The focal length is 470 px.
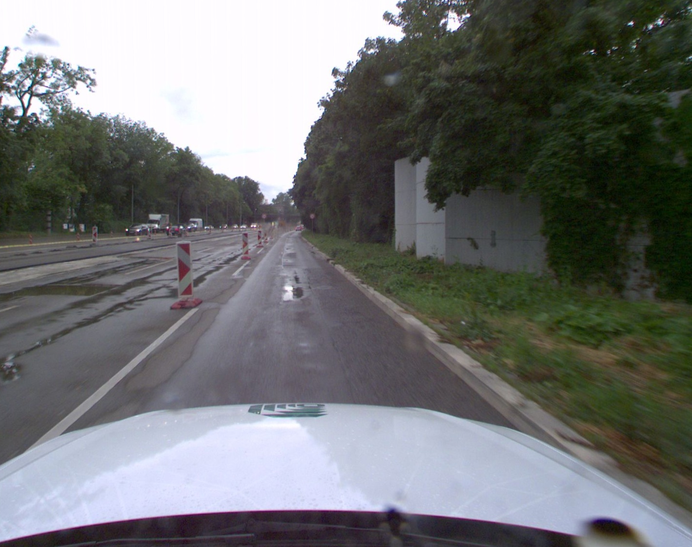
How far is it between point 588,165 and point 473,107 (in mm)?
2671

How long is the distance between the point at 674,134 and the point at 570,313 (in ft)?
19.2

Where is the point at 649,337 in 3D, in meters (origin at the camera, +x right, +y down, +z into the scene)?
(3.21, 0.65, 5.71)

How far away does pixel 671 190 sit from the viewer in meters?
10.1

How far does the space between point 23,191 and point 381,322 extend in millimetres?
41837

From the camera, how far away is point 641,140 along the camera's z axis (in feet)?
30.4

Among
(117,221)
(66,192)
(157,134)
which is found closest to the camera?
(66,192)

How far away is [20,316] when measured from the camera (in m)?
7.43

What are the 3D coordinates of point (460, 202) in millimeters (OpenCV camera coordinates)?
(3492, -2287, 15441)

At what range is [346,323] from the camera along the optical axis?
7.73m

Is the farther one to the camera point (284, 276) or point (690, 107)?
point (284, 276)

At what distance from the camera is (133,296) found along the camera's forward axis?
984cm

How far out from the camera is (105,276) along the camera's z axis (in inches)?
541

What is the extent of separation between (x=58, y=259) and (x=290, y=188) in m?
61.0

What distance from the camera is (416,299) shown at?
28.5 ft

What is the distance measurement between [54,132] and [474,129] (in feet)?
140

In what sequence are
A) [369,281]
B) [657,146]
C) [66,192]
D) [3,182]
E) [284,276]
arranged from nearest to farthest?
[657,146]
[369,281]
[284,276]
[3,182]
[66,192]

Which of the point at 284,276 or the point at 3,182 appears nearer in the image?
the point at 284,276

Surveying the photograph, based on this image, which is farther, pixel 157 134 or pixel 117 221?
pixel 157 134

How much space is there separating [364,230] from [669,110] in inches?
925

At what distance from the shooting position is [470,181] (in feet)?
41.5

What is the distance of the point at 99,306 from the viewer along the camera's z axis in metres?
8.63

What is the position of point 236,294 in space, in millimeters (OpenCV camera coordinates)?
(-2543, 461, 10451)
